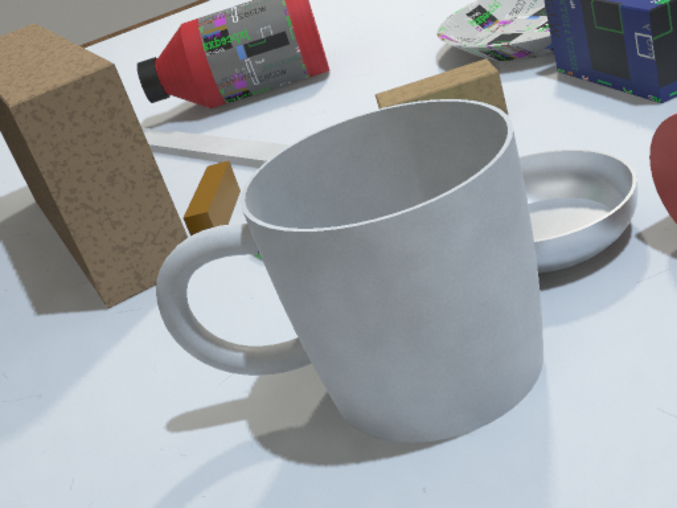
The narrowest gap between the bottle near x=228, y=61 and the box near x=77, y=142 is 6 cm.
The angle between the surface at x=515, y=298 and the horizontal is 86°.
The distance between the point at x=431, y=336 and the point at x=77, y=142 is 21 cm.
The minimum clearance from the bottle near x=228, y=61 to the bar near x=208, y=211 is 14 cm.
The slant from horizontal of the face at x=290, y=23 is 61°.
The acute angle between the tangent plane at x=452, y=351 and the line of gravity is 5°.
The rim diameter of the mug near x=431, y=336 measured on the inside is 8 cm.
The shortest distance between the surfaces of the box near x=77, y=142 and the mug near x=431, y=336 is 12 cm.
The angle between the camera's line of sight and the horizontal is 27°.
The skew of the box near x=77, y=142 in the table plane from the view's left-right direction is 62°.
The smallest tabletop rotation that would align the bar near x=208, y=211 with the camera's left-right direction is 86°.
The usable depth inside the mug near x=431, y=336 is 8 cm.
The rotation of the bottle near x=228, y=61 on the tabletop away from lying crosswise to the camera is 5°.
